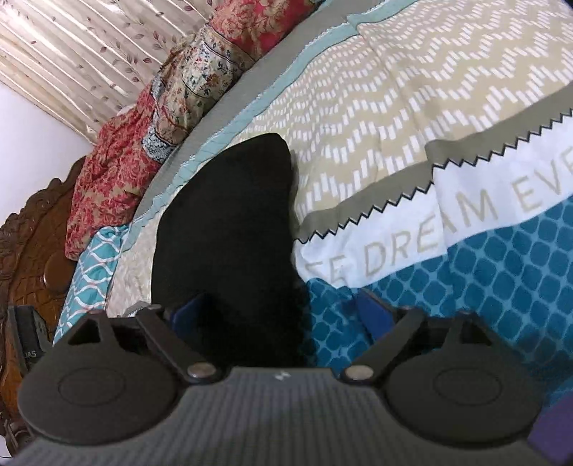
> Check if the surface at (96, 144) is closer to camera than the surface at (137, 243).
No.
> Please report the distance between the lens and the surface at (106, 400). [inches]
1.5
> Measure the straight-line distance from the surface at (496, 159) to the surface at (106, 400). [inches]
7.0
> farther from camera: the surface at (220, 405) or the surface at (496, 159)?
surface at (496, 159)
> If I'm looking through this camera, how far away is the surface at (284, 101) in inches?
13.8
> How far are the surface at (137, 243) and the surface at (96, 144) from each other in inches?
36.0
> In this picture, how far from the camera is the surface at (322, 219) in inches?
7.2
